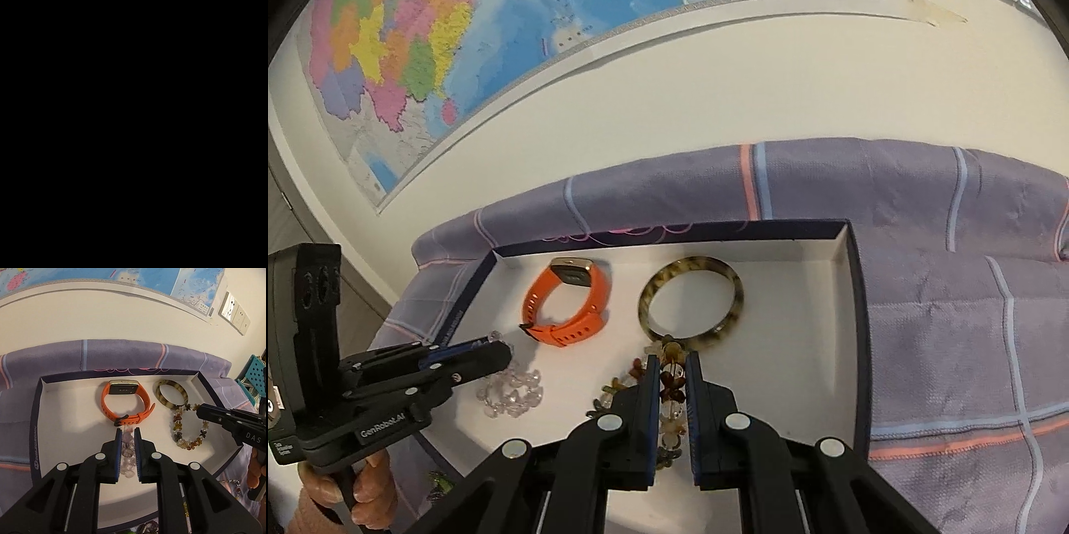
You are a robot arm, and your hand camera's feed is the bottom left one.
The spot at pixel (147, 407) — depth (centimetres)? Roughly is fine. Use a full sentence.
Relative to the camera, the spot at pixel (147, 407) sits at a depth of 17 cm.
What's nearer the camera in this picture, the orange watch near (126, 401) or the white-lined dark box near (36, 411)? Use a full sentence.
Of the orange watch near (126, 401) and the white-lined dark box near (36, 411), the shallower in depth is the white-lined dark box.
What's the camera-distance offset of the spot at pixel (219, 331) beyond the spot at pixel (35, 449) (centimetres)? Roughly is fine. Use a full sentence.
From the viewpoint, the spot at pixel (219, 331) is farther than the spot at pixel (35, 449) by approximately 19 cm.
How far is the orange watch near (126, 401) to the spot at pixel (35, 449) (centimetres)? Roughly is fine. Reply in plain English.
Straight-line distance, the orange watch near (126, 401) to the spot at pixel (35, 449): 13 cm.
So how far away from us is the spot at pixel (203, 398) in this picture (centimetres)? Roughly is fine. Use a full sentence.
In this image, the depth of the spot at pixel (203, 398) is roughly 24 cm.
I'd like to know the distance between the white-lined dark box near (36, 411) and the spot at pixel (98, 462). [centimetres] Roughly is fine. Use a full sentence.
distance from the white-lined dark box near (36, 411) to the spot at pixel (98, 462) is roughly 10 cm
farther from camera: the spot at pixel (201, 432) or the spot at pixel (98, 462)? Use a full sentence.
Checking the spot at pixel (201, 432) against the spot at pixel (98, 462), the farther from the camera turns out to be the spot at pixel (201, 432).
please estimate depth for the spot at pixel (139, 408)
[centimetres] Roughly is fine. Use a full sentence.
Looking through the camera, the spot at pixel (139, 408) is about 18 cm away.
